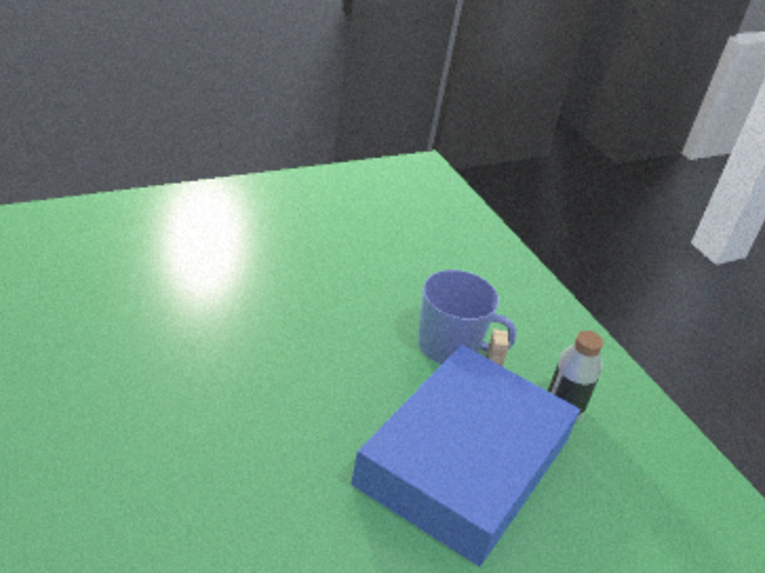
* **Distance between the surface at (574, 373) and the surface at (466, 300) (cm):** 18.6
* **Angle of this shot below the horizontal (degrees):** 38
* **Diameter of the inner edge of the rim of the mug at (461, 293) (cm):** 8.9
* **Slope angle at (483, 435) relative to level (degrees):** 0
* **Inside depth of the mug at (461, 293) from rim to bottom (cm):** 7.8
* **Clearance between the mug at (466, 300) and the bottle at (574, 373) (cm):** 6.2
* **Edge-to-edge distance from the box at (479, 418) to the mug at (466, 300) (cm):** 1.2
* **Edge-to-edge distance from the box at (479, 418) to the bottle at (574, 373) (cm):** 1.9
